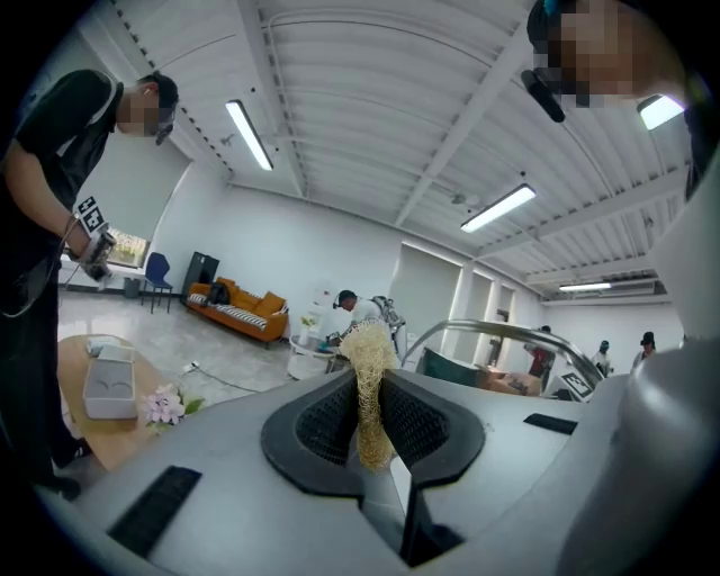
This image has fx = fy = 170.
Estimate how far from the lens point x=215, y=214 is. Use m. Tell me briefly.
Point x=215, y=214 has a depth from the camera of 2.80 metres.
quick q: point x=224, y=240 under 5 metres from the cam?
Yes
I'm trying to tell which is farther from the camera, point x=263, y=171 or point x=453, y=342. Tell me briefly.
For point x=263, y=171 versus point x=453, y=342, the deeper object is point x=453, y=342.
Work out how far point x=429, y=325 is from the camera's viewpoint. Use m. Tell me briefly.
From the viewpoint of this photo, point x=429, y=325 is 3.34 metres away.
